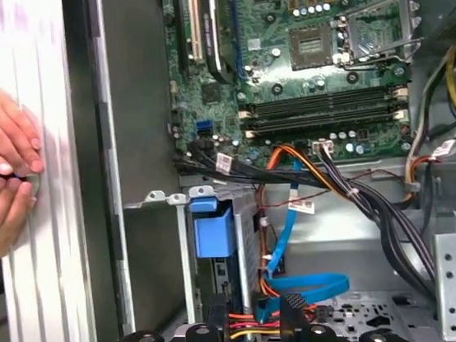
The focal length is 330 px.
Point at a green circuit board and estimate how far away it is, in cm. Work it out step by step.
Pixel: (272, 24)
Edges: (169, 73), (409, 73)
Size in the image = 409 - 169 = 240 px
Actual size ≈ 25.2 cm
Depth = focal length * actual size / size in the image = 330 * 25.2 / 240 = 34.6 cm
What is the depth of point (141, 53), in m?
0.305
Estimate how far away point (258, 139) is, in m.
0.351
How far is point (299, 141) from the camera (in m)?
0.320
